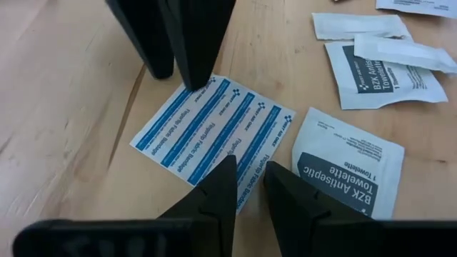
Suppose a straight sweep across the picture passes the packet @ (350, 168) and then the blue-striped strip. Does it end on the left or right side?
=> left
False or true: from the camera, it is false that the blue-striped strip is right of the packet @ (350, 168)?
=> true
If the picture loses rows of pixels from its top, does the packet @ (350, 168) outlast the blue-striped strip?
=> yes
